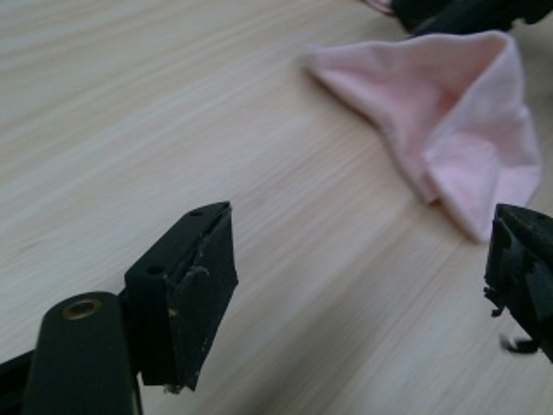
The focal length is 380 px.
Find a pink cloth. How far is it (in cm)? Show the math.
Location: (434, 85)
Endpoints: (393, 151), (514, 43)
Size in pixels = sqrt((514 - 393)^2 + (151 - 43)^2) = 162 px
Actual size: about 7.0 cm
Distance from the camera = focal length * actual size / size in pixels = 380 * 7.0 / 162 = 16.4 cm
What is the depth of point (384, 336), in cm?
13.3
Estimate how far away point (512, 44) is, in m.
0.162
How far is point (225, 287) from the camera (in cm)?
9.3
